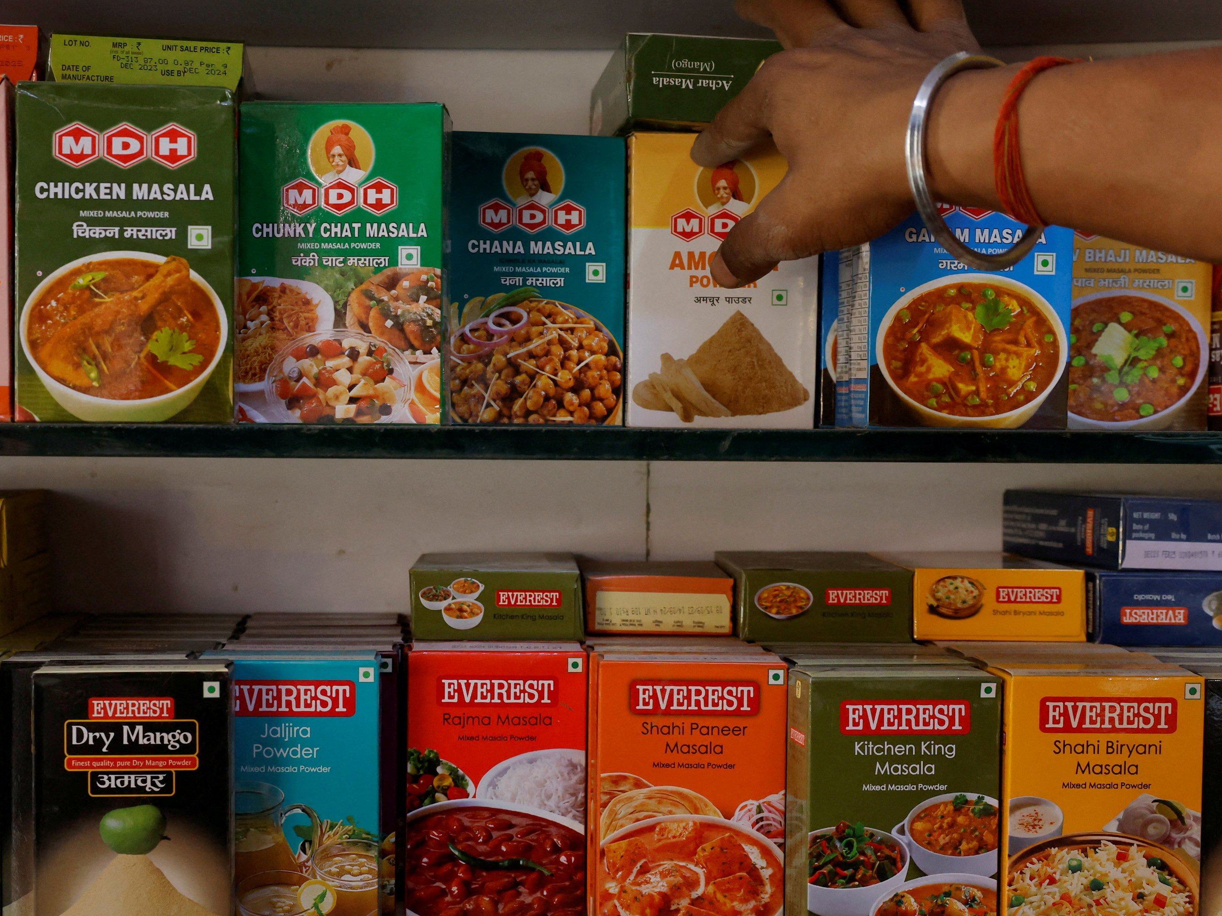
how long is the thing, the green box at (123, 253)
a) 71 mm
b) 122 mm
b) 122 mm
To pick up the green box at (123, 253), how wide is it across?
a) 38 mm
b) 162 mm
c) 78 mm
c) 78 mm
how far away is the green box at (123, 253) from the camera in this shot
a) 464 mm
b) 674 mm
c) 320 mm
a) 464 mm
